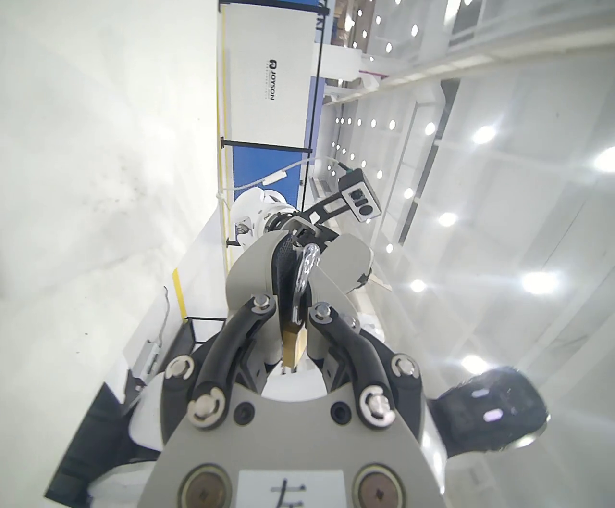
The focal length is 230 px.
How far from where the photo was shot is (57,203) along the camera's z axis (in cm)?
19.7

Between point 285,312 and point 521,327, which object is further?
point 521,327

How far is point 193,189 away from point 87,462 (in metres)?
0.820

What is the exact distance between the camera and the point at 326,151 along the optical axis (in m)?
6.863

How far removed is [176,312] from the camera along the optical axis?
6.921 feet

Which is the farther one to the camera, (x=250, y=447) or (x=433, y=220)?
(x=433, y=220)

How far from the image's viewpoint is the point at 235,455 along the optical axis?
52 mm

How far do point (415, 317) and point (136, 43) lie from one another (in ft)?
19.516

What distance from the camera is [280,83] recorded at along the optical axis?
2.643m

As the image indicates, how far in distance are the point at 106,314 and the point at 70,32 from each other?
0.301 metres

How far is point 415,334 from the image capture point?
5.063 meters

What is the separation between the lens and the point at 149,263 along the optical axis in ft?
1.252

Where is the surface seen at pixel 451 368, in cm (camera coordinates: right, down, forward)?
(292.3, 216.0, 423.4)

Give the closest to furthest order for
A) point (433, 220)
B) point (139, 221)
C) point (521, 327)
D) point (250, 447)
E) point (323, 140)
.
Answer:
point (250, 447) → point (139, 221) → point (521, 327) → point (433, 220) → point (323, 140)

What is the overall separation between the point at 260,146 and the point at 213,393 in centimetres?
341.8

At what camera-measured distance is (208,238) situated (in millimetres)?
2869

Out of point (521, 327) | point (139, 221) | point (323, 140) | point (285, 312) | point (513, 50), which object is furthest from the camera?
point (323, 140)

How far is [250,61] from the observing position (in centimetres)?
252.5

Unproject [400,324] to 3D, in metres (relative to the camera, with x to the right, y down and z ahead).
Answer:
(2.449, 1.659, 5.462)

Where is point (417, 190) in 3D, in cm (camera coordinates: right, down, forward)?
(271.4, -148.3, 518.4)

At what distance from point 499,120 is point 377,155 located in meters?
3.039

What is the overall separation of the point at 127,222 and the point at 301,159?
3.151 m

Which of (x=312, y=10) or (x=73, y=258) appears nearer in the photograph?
(x=73, y=258)
